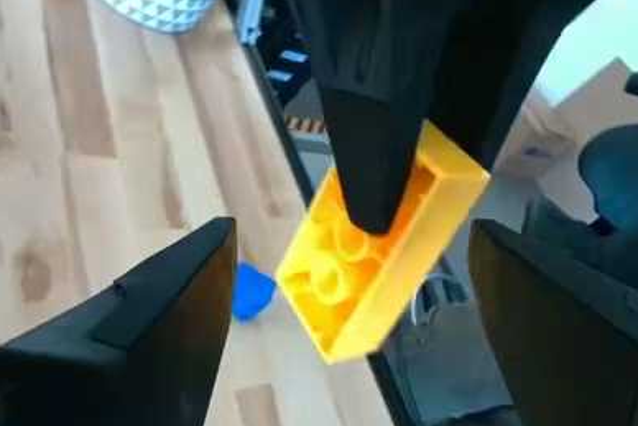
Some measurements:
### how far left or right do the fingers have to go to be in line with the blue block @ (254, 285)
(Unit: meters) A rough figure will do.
0.05 m to the left to line up with the blue block @ (254, 285).

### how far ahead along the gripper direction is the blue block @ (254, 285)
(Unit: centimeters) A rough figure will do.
23 cm or so.

